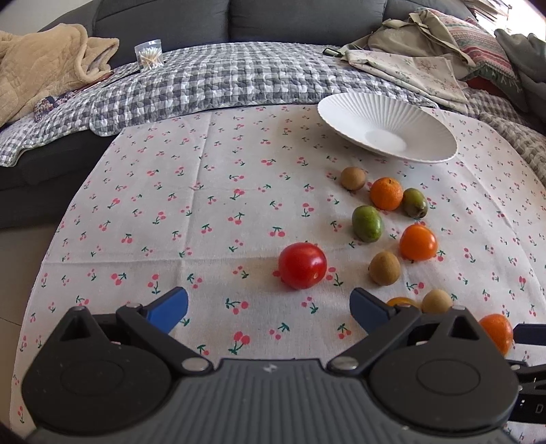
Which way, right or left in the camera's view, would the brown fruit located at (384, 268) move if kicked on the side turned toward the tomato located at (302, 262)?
right

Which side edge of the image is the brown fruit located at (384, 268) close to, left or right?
right

